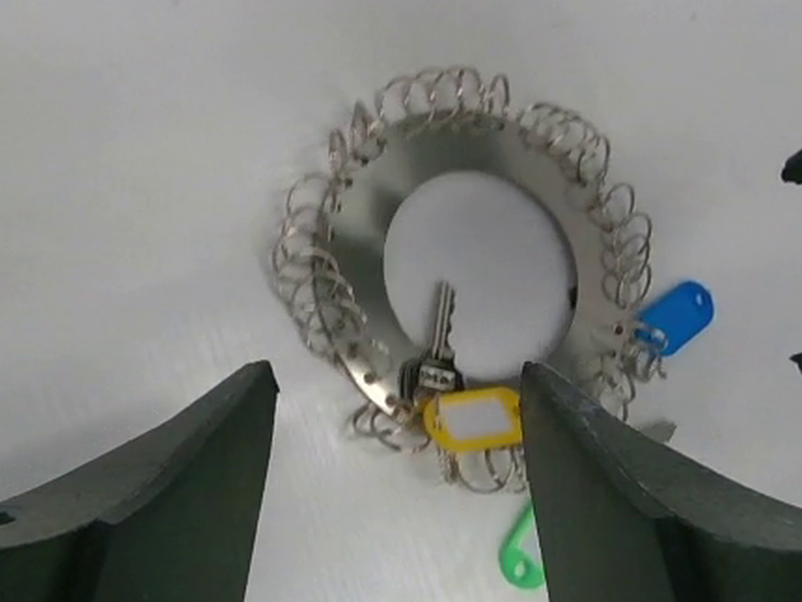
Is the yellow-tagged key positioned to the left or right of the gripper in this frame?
Right
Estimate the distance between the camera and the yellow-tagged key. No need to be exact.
Approximately 27 centimetres
